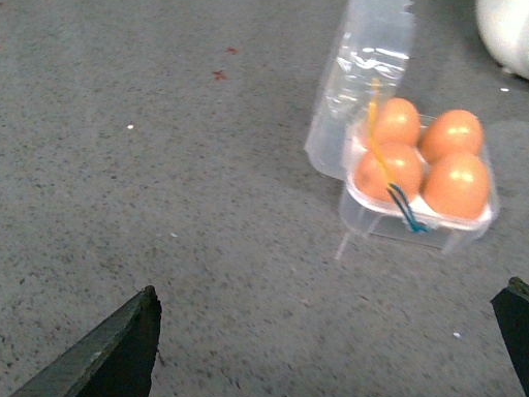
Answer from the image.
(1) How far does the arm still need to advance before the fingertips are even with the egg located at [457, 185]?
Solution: 0.150 m along the approach axis.
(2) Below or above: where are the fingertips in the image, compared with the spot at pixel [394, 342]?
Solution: The fingertips appear above the spot at pixel [394, 342] in the image.
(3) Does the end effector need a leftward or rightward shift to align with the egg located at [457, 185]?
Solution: Hmm, right.
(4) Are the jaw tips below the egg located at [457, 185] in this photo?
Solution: Yes.
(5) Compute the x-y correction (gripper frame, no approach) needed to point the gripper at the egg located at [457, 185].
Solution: Shift 0.096 m to the right and 0.044 m down.
